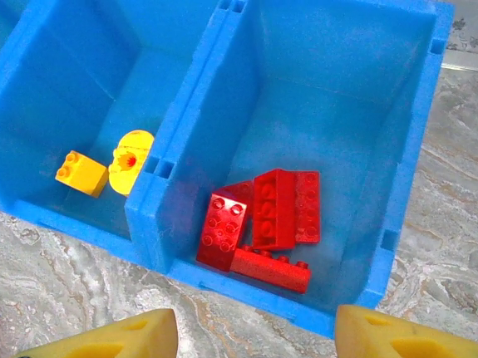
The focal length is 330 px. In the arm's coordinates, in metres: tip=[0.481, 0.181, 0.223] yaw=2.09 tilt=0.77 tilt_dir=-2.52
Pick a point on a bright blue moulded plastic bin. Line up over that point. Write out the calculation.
Bright blue moulded plastic bin: pixel (236, 75)
Where the gripper would land: (277, 313)
Gap right in the picture: about -0.023 m
Gap up in the picture: about 0.184 m
Picture right, in the arm's axes = (cos(yaw), sin(yaw)) = (cos(2.09), sin(2.09)) = (-0.496, 0.868)
Picture up, in the arm's axes = (-sin(yaw), cos(yaw)) = (-0.868, -0.496)
Move = gap right * picture right + gap up * picture up = -0.023 * (-0.496, 0.868) + 0.184 * (-0.868, -0.496) = (-0.148, -0.111) m
Goal = tip + move = (0.481, 0.181) + (-0.148, -0.111) = (0.333, 0.070) m
Length of the move = sqrt((-0.148)^2 + (-0.111)^2) = 0.185 m
Already lined up (within 0.02 m)? 0.185 >= 0.02, so no
